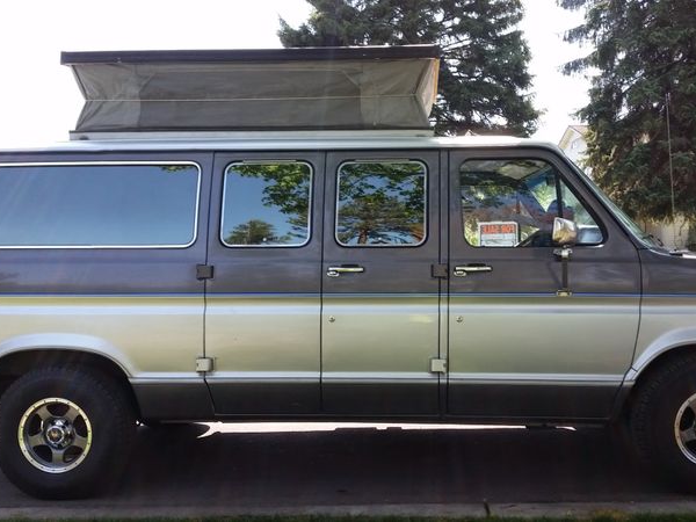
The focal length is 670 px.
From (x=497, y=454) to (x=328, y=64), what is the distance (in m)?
3.11

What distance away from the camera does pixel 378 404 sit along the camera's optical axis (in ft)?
13.5

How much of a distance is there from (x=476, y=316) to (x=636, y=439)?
4.08ft

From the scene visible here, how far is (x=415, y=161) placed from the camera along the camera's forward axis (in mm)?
4206

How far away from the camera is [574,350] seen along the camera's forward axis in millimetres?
3951

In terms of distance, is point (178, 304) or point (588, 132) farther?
point (588, 132)

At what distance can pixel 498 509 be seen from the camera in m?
3.91

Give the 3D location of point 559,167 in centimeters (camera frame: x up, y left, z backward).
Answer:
(58, -132, -412)

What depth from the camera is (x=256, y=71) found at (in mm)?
4553

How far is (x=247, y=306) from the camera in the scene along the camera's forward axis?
410 centimetres

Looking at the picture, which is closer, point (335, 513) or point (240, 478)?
point (335, 513)

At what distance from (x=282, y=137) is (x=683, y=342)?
2829 mm

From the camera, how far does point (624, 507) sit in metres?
3.89

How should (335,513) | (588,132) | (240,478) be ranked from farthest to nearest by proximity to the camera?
1. (588,132)
2. (240,478)
3. (335,513)

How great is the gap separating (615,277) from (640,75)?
1793cm

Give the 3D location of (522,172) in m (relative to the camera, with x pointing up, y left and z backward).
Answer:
(0.56, -1.10, -4.16)

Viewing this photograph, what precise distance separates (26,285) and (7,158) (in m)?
0.86

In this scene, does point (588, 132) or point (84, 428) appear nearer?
point (84, 428)

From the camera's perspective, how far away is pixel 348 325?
405 cm

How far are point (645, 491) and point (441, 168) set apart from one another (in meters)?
2.42

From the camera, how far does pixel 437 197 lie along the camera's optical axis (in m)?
4.14

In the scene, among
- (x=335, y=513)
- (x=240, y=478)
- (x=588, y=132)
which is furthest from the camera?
(x=588, y=132)

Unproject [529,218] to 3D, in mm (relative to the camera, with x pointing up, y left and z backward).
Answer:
(263, -1127, -4110)
